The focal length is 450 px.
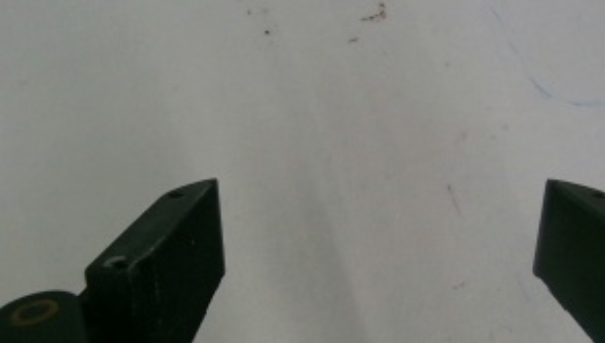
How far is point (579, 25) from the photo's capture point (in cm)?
22.5

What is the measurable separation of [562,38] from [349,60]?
113mm

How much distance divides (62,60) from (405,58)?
6.24 inches

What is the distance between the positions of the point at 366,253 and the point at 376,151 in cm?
4.7

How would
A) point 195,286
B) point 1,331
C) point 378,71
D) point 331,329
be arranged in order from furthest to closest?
point 378,71
point 331,329
point 195,286
point 1,331

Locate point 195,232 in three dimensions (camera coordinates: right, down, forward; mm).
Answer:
(-20, 12, 88)

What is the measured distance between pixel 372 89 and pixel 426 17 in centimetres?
4.8

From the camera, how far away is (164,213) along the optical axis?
0.280ft

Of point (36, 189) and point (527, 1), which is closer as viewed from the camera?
point (36, 189)

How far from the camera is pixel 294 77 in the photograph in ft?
0.702

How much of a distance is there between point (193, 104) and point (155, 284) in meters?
0.149

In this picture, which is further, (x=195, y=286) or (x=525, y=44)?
(x=525, y=44)

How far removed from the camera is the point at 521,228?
204 millimetres

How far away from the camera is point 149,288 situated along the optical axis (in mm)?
70

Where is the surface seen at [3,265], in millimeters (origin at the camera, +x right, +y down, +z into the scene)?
(-124, 39, 195)

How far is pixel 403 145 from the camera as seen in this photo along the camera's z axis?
21.0 cm

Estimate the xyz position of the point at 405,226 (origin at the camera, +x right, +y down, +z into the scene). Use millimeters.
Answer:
(48, 25, 203)

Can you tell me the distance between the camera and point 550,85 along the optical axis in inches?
8.59

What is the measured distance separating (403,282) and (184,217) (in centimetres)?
13.9

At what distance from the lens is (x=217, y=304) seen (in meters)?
0.194

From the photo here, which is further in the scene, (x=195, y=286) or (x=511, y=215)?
(x=511, y=215)

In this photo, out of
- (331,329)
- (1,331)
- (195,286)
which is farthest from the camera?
(331,329)

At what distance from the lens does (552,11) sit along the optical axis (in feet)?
0.741
